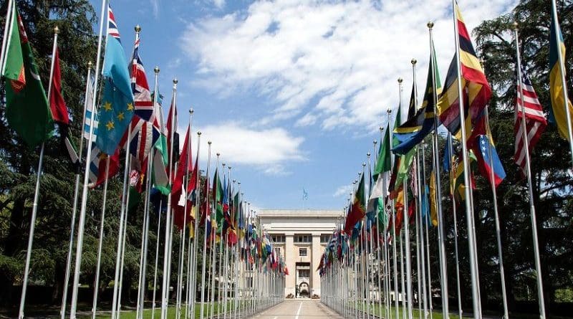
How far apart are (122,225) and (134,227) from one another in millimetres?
21071

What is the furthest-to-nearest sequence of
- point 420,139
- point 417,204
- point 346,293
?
point 346,293 → point 417,204 → point 420,139

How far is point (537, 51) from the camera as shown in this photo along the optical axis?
90.9ft

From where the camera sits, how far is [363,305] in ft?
90.2

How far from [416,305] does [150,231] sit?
29010mm

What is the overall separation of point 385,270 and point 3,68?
17239mm

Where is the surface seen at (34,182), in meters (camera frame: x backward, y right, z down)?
(-22.75, -10.35, 0.94)

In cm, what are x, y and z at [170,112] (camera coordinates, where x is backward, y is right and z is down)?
(-1686, -352, -144)

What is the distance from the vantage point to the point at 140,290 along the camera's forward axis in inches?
603

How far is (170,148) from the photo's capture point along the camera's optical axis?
1683 cm

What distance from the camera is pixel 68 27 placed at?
26.0m

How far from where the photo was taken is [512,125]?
27.2 meters

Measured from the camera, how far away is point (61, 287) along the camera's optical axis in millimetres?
37625

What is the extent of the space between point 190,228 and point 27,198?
7209 mm

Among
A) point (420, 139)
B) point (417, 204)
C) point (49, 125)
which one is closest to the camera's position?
point (49, 125)

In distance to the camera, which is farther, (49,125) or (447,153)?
(447,153)

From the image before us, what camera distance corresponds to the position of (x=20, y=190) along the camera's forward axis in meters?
22.5

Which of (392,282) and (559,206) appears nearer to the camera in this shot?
(559,206)

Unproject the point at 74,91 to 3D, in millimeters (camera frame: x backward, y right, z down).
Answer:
(-26109, -9985, -3210)

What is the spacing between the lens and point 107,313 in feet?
103

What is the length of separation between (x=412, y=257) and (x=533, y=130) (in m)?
37.9

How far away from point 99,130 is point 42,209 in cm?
1344

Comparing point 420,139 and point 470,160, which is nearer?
point 420,139
